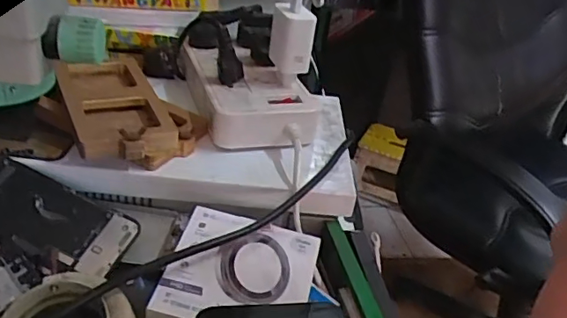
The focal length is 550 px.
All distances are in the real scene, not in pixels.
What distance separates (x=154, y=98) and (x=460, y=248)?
0.741 meters

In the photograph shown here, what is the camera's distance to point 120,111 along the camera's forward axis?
0.507 meters

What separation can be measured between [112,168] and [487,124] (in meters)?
0.964

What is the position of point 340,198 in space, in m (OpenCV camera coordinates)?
(0.049, 0.034, 0.478)

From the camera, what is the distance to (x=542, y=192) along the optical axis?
87.4 centimetres

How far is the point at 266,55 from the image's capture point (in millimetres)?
588

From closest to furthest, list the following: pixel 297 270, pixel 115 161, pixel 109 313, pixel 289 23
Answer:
pixel 109 313, pixel 297 270, pixel 115 161, pixel 289 23

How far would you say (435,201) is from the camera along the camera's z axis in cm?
101.9

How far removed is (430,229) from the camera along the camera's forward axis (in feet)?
3.458

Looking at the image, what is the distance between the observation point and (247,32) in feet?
2.117

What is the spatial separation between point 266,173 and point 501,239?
2.401 ft

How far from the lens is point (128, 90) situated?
519 mm

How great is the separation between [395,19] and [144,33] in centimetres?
70.6

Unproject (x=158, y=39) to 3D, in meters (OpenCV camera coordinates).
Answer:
(-0.156, -0.149, 0.688)

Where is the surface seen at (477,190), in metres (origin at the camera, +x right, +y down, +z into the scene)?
(0.362, 0.058, 1.029)

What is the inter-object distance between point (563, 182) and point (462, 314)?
1.358 feet

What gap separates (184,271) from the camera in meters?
0.399

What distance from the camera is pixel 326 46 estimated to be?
1.159m

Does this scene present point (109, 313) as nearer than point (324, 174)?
Yes

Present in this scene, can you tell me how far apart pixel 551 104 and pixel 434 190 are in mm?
533

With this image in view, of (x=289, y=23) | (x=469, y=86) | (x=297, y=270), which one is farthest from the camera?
(x=469, y=86)
